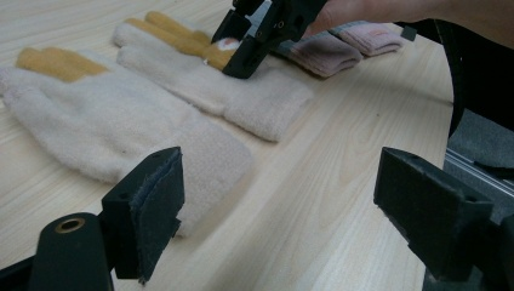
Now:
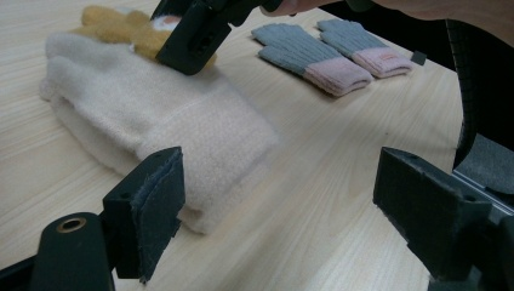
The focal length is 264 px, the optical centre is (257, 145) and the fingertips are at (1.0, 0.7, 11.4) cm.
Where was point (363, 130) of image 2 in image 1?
[353, 112]
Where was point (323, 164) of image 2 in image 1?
[311, 151]
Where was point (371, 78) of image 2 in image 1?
[360, 56]
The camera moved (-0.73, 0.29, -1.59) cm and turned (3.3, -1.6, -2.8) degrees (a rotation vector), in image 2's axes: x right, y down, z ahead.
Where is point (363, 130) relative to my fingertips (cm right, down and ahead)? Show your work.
Same point in image 1: (353, 112)
Lens distortion: small
Corrected for the turn = (353, 112) rotated by (-3.3, 1.6, 2.8) degrees = (362, 132)
Disparity in y = 132 − 130 = 2 px, too small to triangulate
Depth ≈ 26.8 cm
Right of the camera = (x − centre x) × depth / focal length = (363 − 257) × 26.8 / 264 = 10.8 cm
Down from the camera = (y − centre y) × depth / focal length = (130 − 145) × 26.8 / 264 = -1.5 cm
From the fingertips = (right, down, depth) − fingertips = (10.8, -1.5, 26.8) − (1.0, 0.7, 11.4) = (9.8, -2.2, 15.4) cm
Between the fingers? no
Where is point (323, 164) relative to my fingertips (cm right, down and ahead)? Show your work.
Same point in image 1: (311, 151)
Lens distortion: small
Corrected for the turn = (311, 151) rotated by (-3.3, 1.6, 2.8) degrees = (318, 169)
Disparity in x = 318 − 323 = -5 px, too small to triangulate
Depth ≈ 22.5 cm
Right of the camera = (x − centre x) × depth / focal length = (323 − 257) × 22.5 / 264 = 5.6 cm
Down from the camera = (y − centre y) × depth / focal length = (164 − 145) × 22.5 / 264 = 1.6 cm
From the fingertips = (right, down, depth) − fingertips = (5.6, 1.6, 22.5) − (1.0, 0.7, 11.4) = (4.6, 0.9, 11.1) cm
Between the fingers? no
